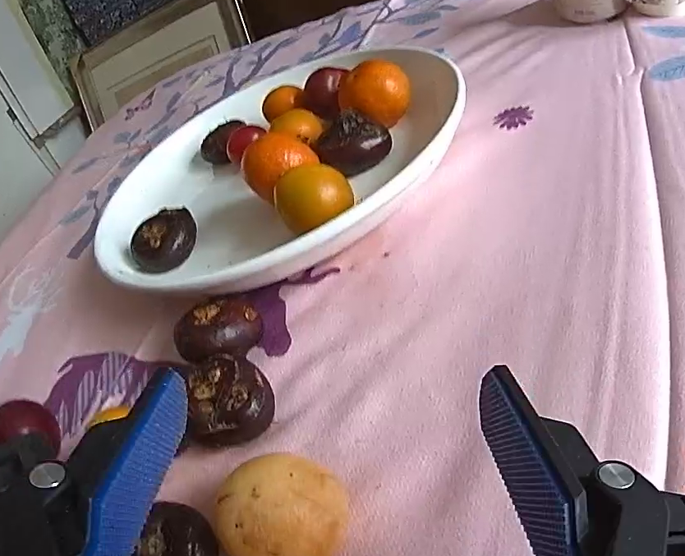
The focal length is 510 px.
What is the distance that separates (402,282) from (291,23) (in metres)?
1.139

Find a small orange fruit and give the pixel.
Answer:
(108, 413)

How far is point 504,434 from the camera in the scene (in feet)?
0.322

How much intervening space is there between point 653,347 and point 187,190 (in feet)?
1.060

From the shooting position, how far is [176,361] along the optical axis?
0.244 metres

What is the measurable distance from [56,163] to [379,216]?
1511mm

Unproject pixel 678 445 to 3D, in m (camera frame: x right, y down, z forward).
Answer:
(0.099, 0.051, 0.120)

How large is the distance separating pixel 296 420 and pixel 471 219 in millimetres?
122

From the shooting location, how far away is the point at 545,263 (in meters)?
0.195

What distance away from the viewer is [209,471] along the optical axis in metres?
0.187

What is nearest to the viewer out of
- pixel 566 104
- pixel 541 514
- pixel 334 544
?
pixel 541 514

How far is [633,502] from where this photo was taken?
0.066 meters

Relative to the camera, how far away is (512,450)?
9.3cm

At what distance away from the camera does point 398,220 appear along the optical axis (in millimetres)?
253

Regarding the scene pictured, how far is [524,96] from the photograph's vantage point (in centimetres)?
29.1

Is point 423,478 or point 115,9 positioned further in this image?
point 115,9

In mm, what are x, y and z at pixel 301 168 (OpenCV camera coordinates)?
(-20, -52, 237)

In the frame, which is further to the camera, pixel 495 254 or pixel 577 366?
pixel 495 254
